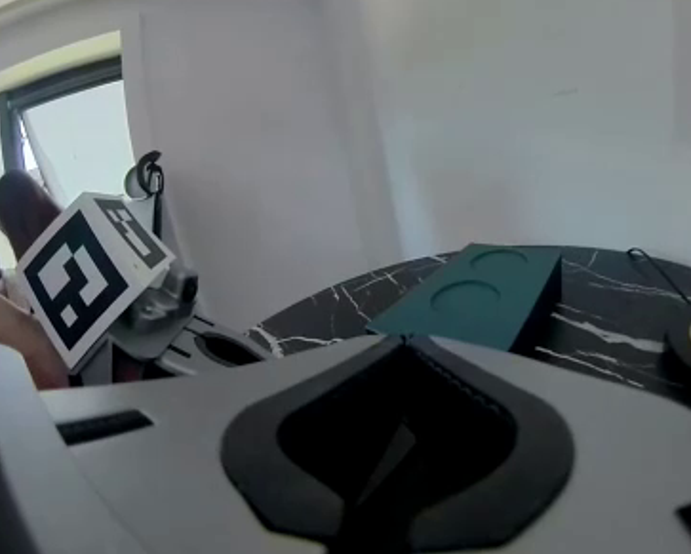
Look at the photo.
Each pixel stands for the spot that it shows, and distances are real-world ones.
Going straight from pixel (248, 18) to pixel (434, 158) covers 127.8 cm.
A string stretched from pixel (216, 311) to pixel (202, 286) would measure 15.4 cm.
The direct distance between pixel (275, 332) and pixel (402, 61) works out to 81.3 cm.
